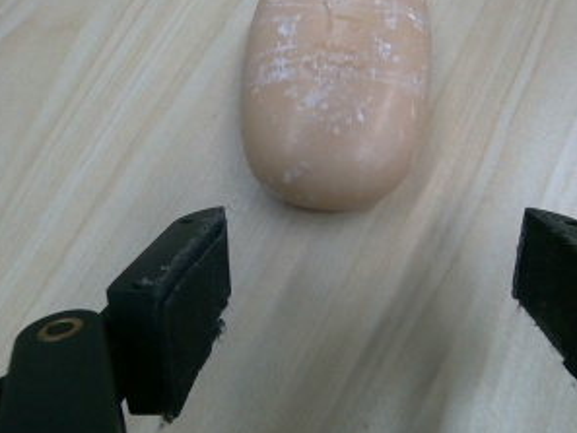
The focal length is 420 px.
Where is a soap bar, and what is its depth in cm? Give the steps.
Location: (339, 88)
Endpoints: (241, 93), (426, 93)
Span in the image = 426 - 241 = 185 px
True span ≈ 5.5 cm
Distance = focal length × true span / span in the image = 420 × 5.5 / 185 = 12.5 cm
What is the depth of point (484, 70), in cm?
14.9
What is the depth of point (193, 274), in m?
0.08
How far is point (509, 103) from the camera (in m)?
0.14
